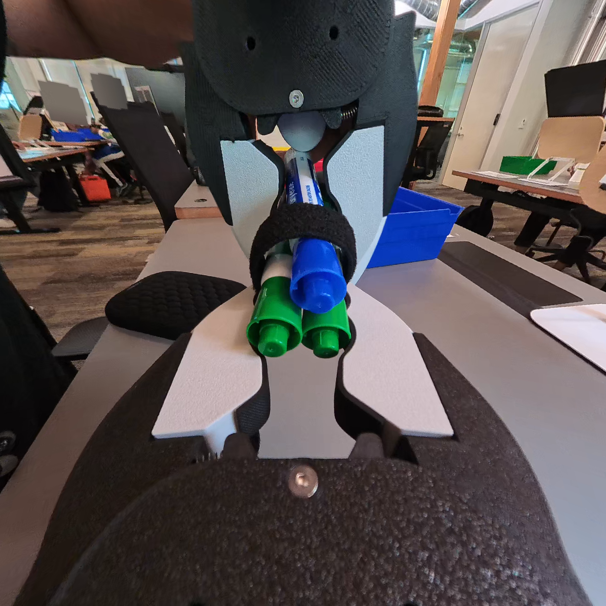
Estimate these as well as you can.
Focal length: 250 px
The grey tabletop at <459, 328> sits 13 inches from the camera.
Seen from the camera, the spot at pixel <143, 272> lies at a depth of 17 inches.
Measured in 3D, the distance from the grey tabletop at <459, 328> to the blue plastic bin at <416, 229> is 8 inches.
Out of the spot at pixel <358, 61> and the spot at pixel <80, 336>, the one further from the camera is the spot at pixel <80, 336>.
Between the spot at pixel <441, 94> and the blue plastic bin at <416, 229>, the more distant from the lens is the spot at pixel <441, 94>.
